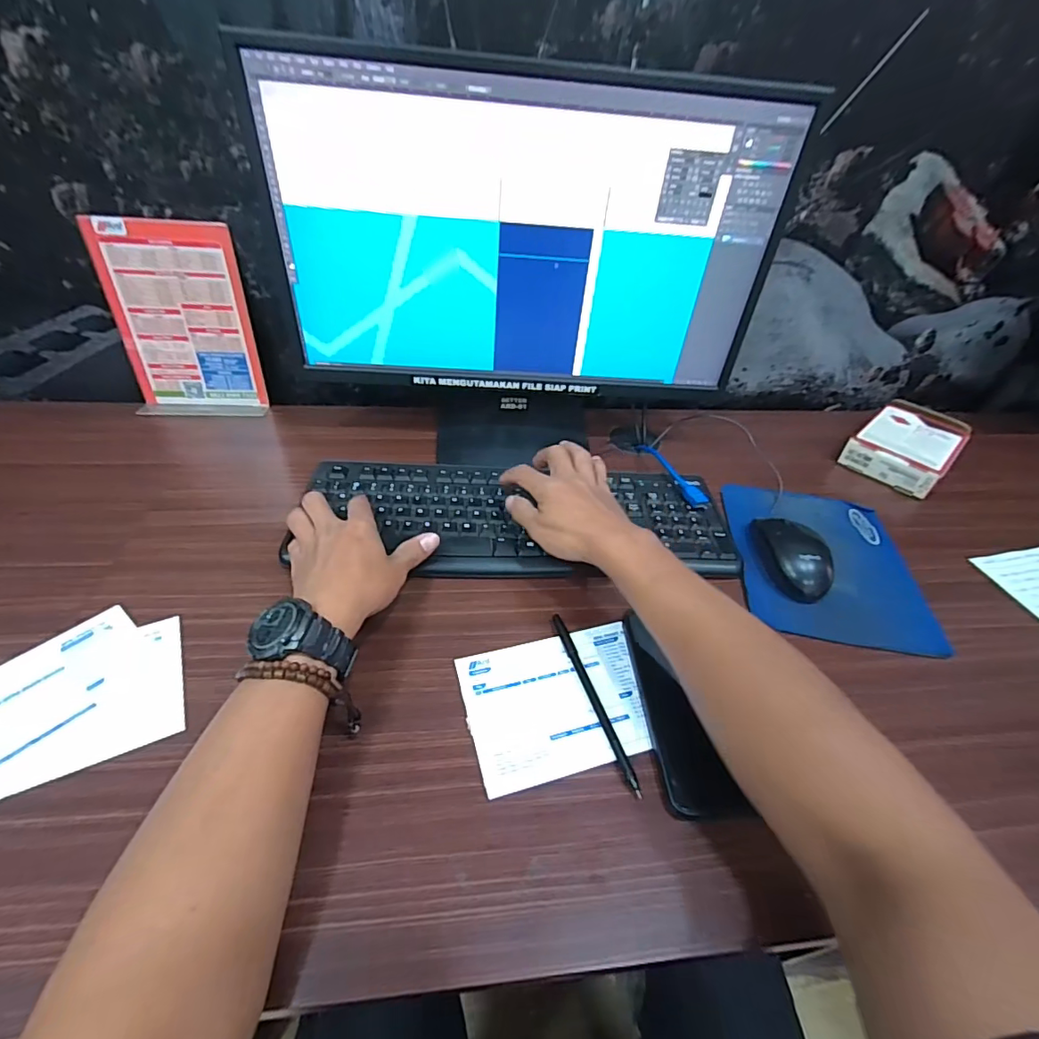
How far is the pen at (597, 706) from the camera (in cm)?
38.7
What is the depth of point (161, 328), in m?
0.570
